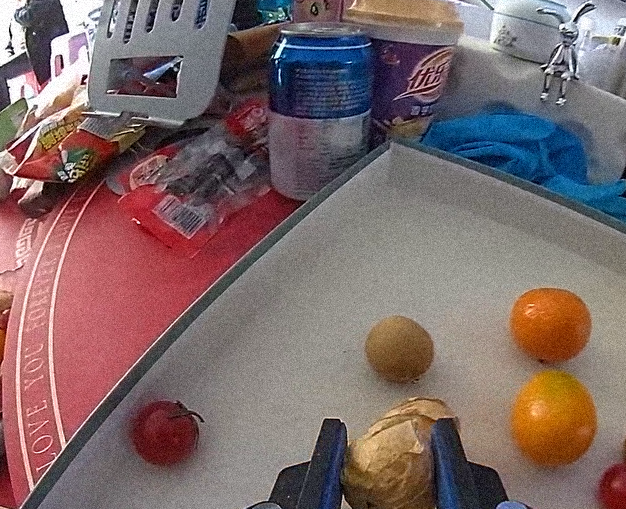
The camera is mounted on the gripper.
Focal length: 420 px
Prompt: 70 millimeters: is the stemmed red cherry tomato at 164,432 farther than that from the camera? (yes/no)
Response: Yes

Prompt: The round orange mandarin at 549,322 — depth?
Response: Roughly 152 millimeters from the viewpoint.

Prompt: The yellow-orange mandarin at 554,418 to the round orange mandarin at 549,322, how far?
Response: Around 47 millimeters, point to point.

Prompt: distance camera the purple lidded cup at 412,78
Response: Around 253 millimeters.

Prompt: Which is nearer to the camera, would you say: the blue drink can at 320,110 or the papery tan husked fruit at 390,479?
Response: Should be the papery tan husked fruit.

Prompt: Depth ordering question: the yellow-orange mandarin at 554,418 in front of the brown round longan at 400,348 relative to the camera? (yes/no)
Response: Yes

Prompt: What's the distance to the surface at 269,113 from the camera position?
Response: The depth is 251 millimeters.

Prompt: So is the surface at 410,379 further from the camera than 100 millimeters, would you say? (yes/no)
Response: Yes

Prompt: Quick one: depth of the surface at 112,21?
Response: 280 millimeters.

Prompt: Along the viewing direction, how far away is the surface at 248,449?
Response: The depth is 144 millimeters.

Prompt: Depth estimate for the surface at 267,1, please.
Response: 1867 millimeters or so.

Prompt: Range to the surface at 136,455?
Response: It's about 140 millimeters away.

